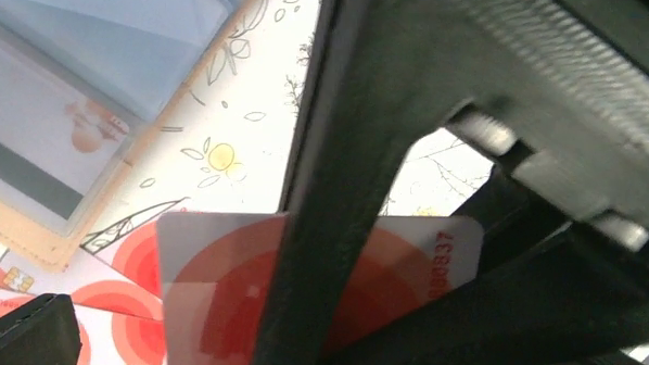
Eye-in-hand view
Since the red-dotted card at (100, 289) won't move, the pale VIP card at (218, 248) must go to the left in the image to meet it.
The vertical direction in the picture that takes the pale VIP card at (218, 248) to the card holder at (16, 99) is up.
If the robot picked up the pale VIP card at (218, 248), it would carry it to the card holder at (16, 99) by moving it to the left in the frame.
the pale VIP card at (218, 248) is the destination; in depth from the camera, the card holder at (16, 99) goes closer
